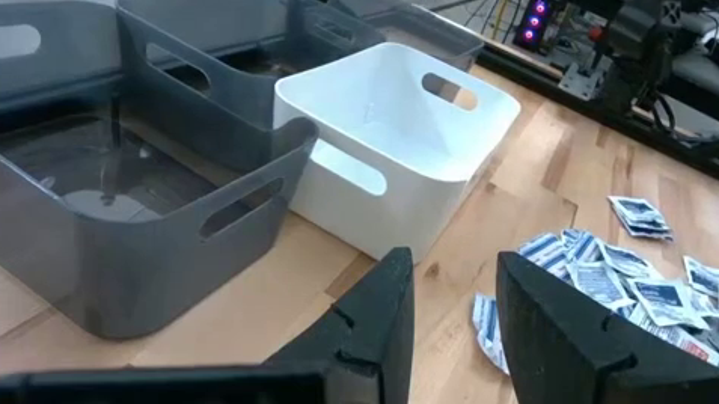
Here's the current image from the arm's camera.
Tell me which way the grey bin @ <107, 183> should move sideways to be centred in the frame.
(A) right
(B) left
(A)
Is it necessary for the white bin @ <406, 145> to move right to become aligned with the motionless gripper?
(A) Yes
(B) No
(A)
